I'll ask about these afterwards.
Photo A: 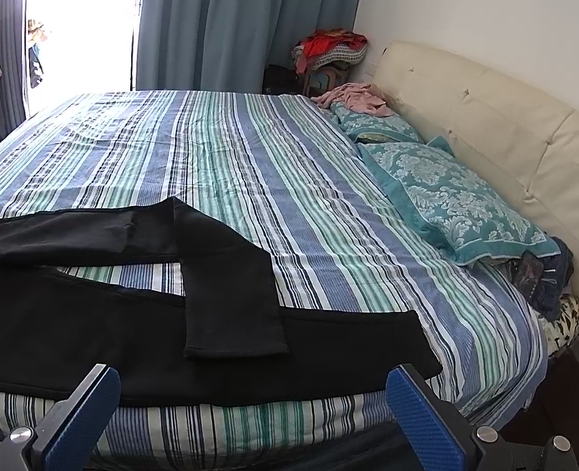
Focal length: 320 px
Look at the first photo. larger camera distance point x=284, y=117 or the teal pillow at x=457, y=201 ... point x=284, y=117
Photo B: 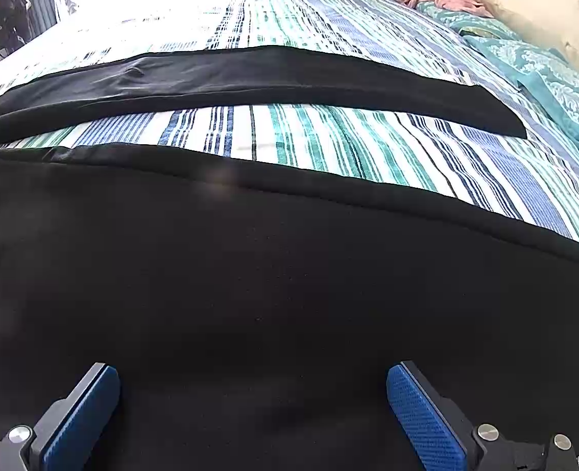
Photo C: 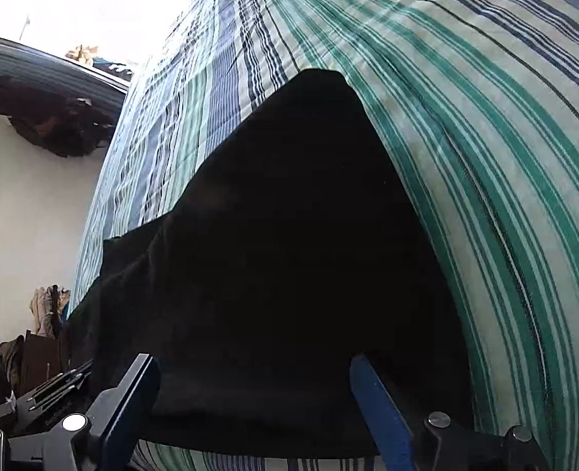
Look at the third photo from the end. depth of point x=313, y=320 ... 17.9 inches
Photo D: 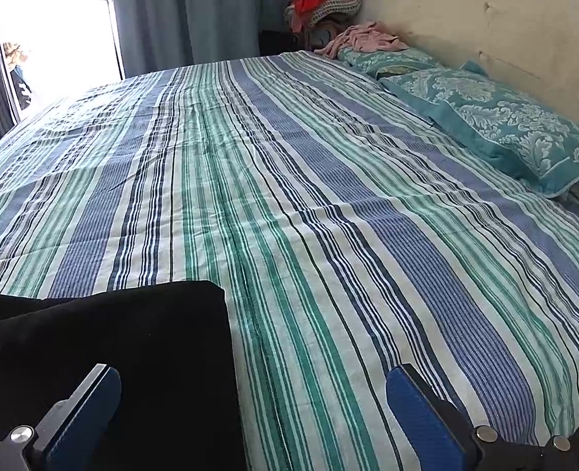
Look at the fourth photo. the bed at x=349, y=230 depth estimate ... 12.4 inches
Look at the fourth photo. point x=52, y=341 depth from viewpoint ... 6.8 inches
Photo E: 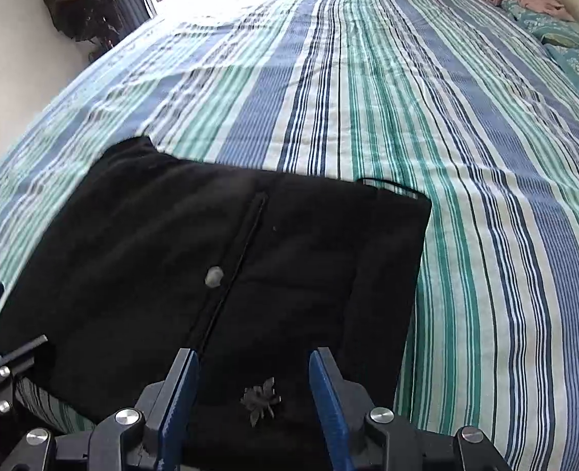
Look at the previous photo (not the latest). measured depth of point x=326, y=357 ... 8.0 inches
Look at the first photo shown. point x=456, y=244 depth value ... 27.0 inches
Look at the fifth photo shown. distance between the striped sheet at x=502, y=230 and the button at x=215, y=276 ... 9.6 inches
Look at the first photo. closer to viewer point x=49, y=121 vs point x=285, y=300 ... point x=285, y=300
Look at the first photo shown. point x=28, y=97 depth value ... 70.6 inches
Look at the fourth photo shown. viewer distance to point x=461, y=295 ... 9.8 inches
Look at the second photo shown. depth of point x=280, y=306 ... 4.6 inches
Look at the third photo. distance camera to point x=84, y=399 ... 8.9 inches
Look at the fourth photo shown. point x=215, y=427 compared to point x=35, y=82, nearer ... point x=215, y=427
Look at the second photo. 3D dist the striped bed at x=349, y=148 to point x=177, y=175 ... 4.4 inches
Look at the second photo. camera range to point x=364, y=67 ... 13.3 inches
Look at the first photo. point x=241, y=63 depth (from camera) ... 83.3 inches
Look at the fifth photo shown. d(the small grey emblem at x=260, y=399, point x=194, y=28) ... 36.5 inches
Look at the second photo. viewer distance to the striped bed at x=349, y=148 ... 7.9 inches
